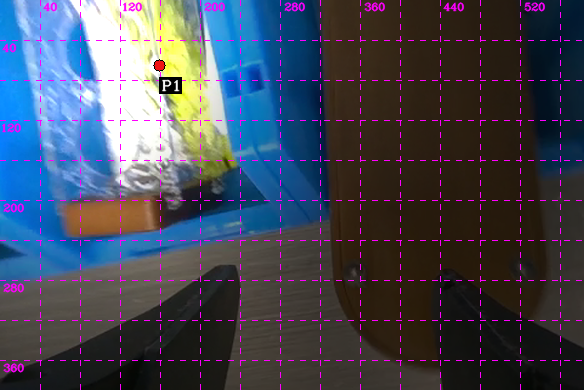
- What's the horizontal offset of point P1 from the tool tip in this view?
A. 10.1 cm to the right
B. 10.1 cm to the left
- B.
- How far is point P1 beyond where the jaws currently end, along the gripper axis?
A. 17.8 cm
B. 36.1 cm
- A.
